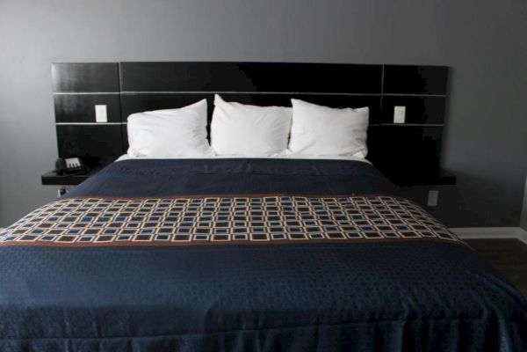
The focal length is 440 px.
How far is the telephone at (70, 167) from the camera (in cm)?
281.6
